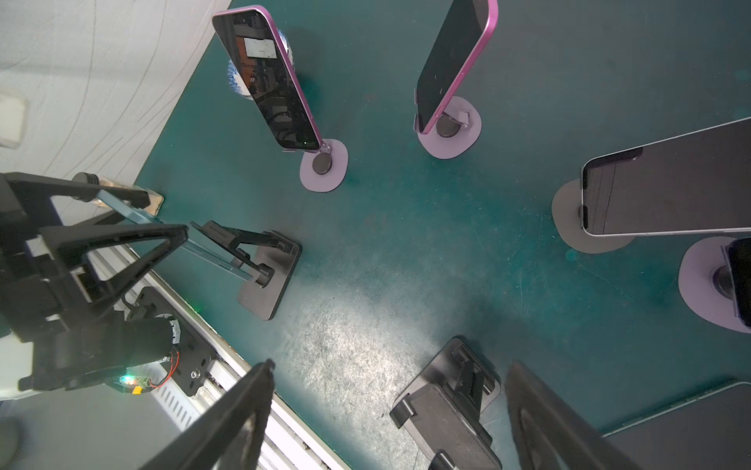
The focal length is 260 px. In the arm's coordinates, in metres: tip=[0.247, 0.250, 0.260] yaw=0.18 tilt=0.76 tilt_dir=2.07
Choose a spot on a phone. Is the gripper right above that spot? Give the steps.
Phone: at (134, 211)
Where the gripper would land: (443, 324)
Error right in the picture ≈ -0.210 m
Error up in the picture ≈ 0.086 m
Picture right, in the arm's axes = (cos(yaw), sin(yaw)) = (cos(0.18), sin(0.18)) = (0.984, 0.179)
Picture up, in the arm's axes = (-sin(yaw), cos(yaw)) = (-0.179, 0.984)
Move = error right × picture right + error up × picture up = -0.210 × (0.984, 0.179) + 0.086 × (-0.179, 0.984) = (-0.222, 0.047) m
Goal = tip + move = (0.247, 0.250) + (-0.222, 0.047) = (0.025, 0.297) m
Distance to move = √((-0.222)² + 0.047²) = 0.227 m
Lined up (within 0.02 m)? 0.227 ≥ 0.02, so no
